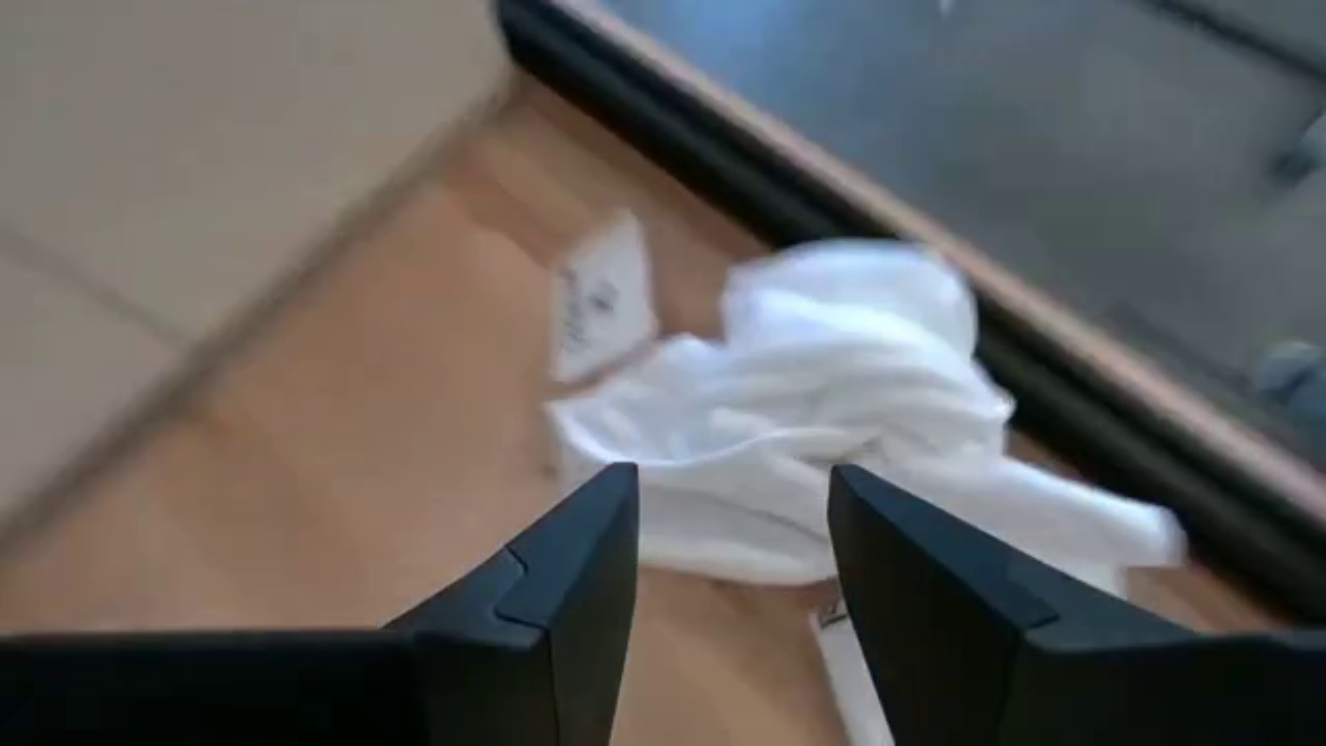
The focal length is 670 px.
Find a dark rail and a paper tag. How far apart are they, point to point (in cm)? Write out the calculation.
Dark rail: at (871, 228), depth: about 21.0 cm
Paper tag: at (601, 291), depth: about 22.2 cm
Offset across the image: about 8.8 cm
Depth offset = 22.2 - 21.0 = 1.2 cm
Distance = sqrt(offset across the image^2 + depth offset^2) = sqrt(8.8^2 + 1.2^2) = 8.9 cm
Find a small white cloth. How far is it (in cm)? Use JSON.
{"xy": [831, 405], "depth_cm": 17.5}
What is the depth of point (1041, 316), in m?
0.196
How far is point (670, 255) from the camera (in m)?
0.228
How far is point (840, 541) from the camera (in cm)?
9.8
